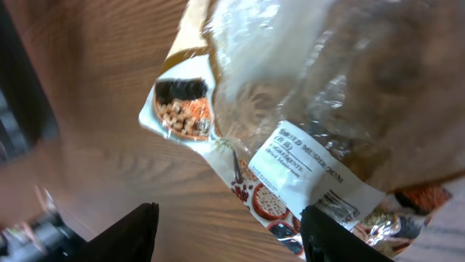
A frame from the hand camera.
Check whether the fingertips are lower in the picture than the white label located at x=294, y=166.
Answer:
yes
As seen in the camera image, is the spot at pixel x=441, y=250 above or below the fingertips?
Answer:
below
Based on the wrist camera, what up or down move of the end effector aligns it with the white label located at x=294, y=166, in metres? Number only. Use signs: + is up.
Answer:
0.017
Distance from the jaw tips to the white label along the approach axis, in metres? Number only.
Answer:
0.011
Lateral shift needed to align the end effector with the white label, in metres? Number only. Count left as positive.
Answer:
-0.027
